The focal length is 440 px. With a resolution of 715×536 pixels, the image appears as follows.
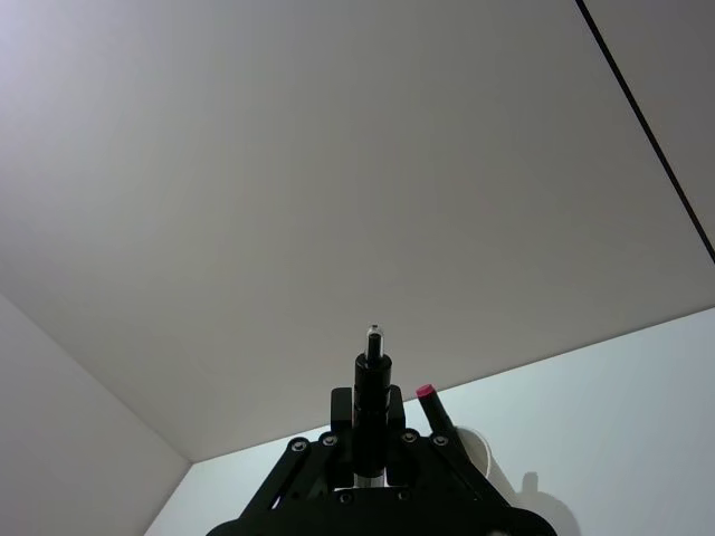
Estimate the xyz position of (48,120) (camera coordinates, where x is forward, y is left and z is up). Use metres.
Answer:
(0.560, 0.393, 0.191)

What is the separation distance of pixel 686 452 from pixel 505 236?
0.241 meters

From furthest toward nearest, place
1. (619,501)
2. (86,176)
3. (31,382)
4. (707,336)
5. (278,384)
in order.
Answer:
1. (31,382)
2. (278,384)
3. (86,176)
4. (707,336)
5. (619,501)

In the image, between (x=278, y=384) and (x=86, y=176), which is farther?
(x=278, y=384)

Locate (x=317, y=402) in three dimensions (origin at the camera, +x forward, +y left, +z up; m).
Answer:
(0.711, 0.060, -0.217)

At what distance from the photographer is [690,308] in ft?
1.462

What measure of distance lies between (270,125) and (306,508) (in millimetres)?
435

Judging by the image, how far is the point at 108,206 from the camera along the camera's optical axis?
2.002 ft

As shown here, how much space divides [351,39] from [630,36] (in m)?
0.231

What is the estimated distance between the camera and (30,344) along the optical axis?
809 mm

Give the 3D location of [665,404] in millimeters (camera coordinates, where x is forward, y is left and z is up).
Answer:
(390, -278, -122)

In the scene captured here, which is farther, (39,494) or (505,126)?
(39,494)

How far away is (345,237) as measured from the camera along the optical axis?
526mm

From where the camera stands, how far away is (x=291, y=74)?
1.444 feet

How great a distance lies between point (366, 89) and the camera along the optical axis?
42.6 centimetres

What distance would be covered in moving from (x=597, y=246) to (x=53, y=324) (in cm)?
90.8

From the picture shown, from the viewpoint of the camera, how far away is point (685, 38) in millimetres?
333

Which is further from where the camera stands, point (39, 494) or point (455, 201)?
point (39, 494)

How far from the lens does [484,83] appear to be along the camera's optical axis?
39.2 cm

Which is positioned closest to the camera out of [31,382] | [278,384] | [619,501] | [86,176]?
[619,501]

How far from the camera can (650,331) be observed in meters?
0.466

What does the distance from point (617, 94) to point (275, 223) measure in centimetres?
37.7

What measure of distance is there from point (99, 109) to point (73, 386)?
566mm
